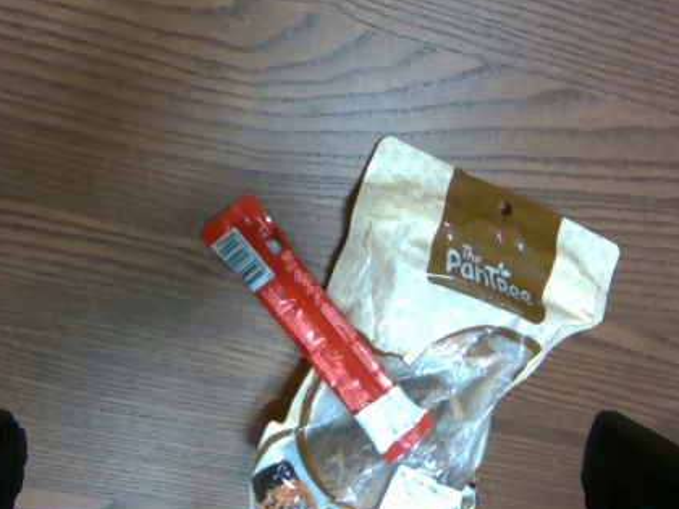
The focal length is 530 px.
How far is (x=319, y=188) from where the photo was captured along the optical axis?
269mm

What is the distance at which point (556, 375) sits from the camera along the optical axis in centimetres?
32.5

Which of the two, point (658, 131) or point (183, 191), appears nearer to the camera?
point (183, 191)

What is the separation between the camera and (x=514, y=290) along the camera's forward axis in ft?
0.904

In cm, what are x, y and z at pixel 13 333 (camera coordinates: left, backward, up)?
(16.8, -25.5, -4.1)

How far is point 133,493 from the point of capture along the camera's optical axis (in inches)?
11.41

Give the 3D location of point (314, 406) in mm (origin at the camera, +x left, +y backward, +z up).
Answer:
(14, -278, -81)

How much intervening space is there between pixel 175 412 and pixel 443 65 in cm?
23.2

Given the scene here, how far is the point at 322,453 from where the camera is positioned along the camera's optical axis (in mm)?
281

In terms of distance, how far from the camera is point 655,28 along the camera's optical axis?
11.24 inches

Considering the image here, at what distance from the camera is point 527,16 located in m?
0.271

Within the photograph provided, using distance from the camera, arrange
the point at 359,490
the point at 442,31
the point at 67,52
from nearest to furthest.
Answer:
the point at 67,52
the point at 442,31
the point at 359,490

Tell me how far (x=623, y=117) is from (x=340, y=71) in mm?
156

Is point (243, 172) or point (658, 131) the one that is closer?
point (243, 172)

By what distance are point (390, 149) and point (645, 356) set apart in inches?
8.20

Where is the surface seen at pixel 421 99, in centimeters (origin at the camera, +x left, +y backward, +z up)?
(-4.0, -26.9, 7.8)

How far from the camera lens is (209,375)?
0.281m

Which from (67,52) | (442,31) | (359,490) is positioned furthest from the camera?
(359,490)

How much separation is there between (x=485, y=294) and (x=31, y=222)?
0.228 metres

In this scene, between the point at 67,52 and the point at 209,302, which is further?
the point at 209,302

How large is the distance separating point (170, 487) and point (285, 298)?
0.135m

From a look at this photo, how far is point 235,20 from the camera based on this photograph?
0.798ft

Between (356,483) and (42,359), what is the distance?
7.05 inches
